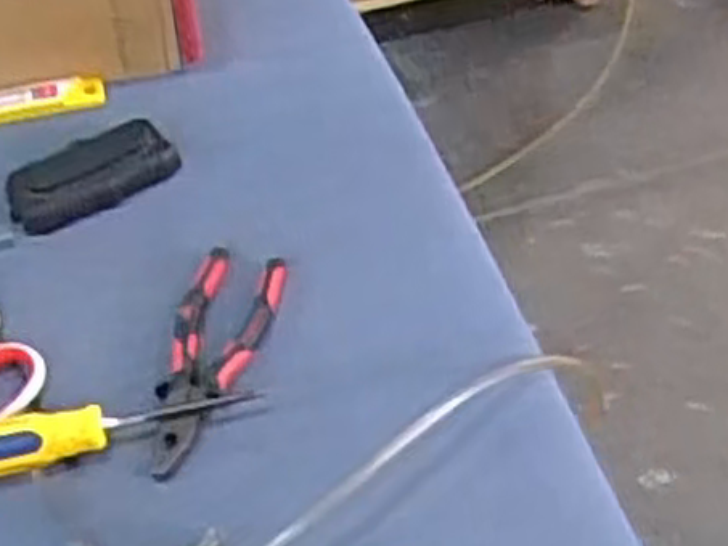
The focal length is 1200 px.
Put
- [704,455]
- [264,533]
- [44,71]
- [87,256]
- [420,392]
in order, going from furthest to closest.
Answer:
[704,455] → [44,71] → [87,256] → [420,392] → [264,533]

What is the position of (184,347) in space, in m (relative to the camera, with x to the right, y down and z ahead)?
(-0.105, 0.043, 0.713)

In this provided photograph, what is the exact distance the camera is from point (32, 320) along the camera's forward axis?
0.744m

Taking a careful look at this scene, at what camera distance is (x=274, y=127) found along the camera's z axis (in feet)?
2.808

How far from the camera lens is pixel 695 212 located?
1754 mm

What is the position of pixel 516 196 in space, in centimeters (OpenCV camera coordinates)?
(22.5, -11.2, 174.6)

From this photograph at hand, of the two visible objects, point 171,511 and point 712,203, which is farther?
point 712,203

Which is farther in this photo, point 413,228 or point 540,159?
point 540,159

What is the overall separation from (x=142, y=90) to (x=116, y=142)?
59 millimetres

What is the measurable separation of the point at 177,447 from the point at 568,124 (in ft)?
3.995

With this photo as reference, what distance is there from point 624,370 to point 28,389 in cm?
100.4

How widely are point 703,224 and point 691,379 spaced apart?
0.979 feet

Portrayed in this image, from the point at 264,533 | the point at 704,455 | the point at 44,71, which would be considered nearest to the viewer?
the point at 264,533

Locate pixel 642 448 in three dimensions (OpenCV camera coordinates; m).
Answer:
(0.350, 0.222, 1.493)

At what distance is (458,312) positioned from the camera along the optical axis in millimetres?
765

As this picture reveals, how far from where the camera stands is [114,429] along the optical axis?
0.676 m

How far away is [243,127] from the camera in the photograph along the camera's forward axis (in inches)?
33.62

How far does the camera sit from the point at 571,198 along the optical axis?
1741mm

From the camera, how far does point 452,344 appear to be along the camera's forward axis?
0.743m

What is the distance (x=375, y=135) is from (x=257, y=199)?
10.1cm

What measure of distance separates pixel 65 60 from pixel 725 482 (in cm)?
100.0

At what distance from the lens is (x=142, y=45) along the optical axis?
87.0cm

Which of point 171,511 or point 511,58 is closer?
point 171,511
